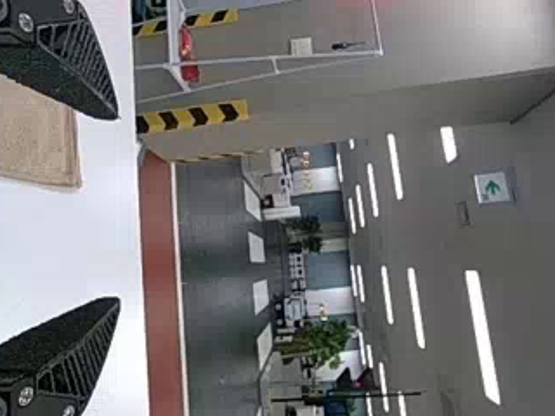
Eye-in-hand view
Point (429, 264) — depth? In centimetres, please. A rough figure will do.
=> Around 529 centimetres.
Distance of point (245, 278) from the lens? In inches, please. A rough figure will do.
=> Its depth is about 239 inches.
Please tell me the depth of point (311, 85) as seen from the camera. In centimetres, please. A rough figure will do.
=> About 223 centimetres from the camera.
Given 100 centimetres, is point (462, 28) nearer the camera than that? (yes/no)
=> no
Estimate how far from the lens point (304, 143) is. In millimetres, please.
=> Around 2906 millimetres.
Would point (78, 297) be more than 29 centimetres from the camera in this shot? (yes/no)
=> yes
